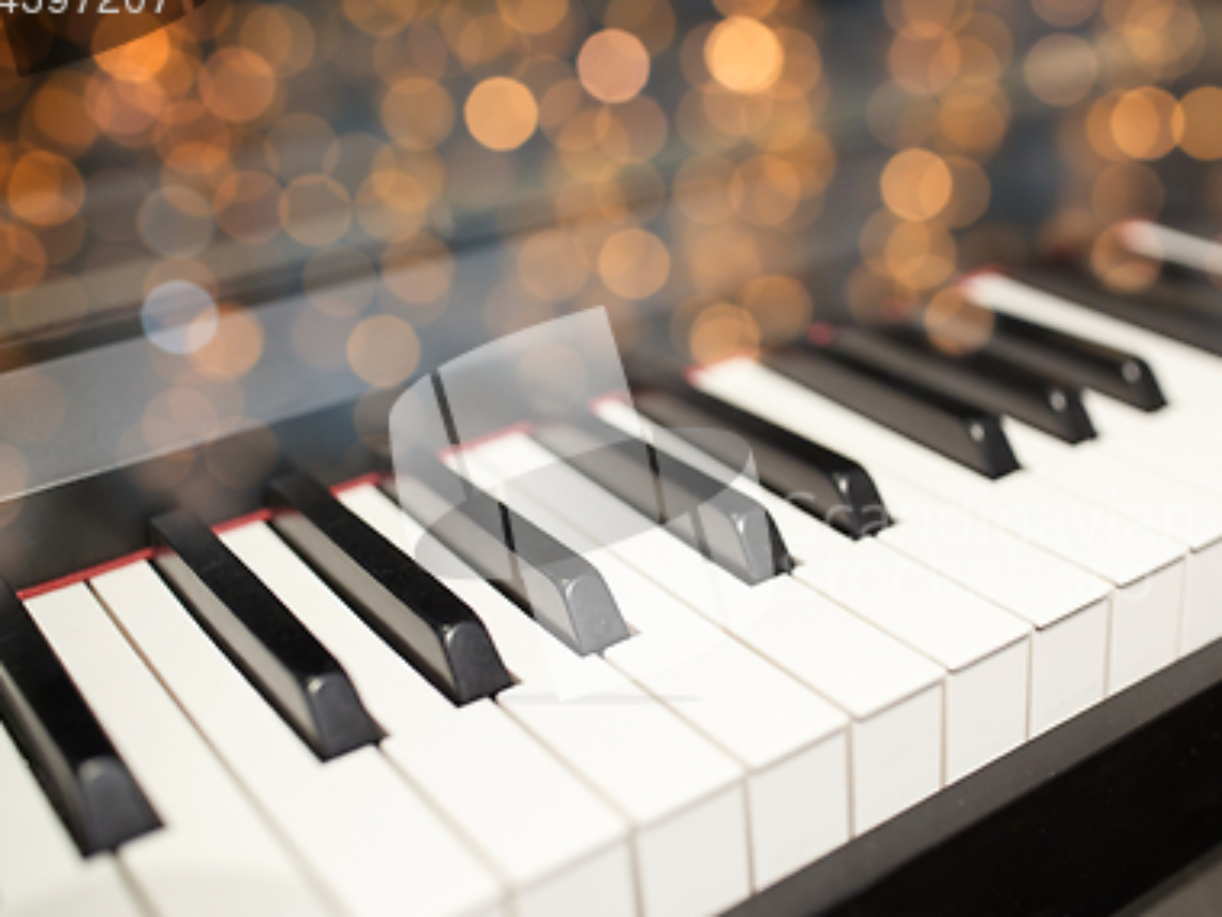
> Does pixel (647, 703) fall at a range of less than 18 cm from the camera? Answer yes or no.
No
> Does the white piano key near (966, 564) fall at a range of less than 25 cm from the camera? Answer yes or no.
No
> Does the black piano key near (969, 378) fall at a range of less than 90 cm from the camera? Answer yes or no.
Yes
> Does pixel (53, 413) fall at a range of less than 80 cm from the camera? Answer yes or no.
Yes
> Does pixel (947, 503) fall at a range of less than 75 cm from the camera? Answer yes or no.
Yes
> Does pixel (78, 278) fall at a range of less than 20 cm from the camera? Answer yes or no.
No
